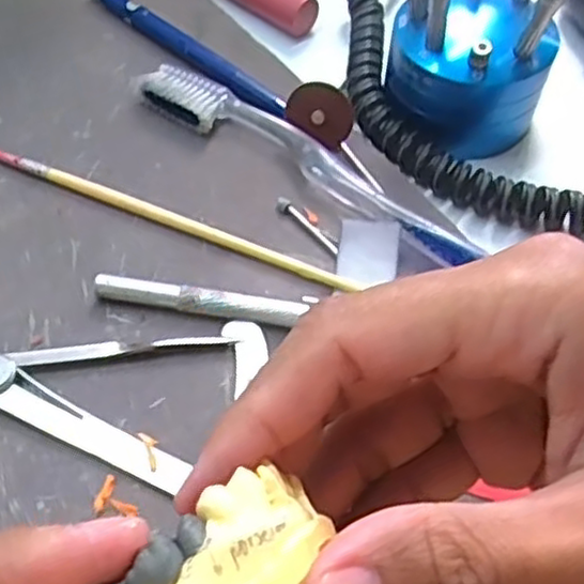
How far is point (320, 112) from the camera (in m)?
0.28
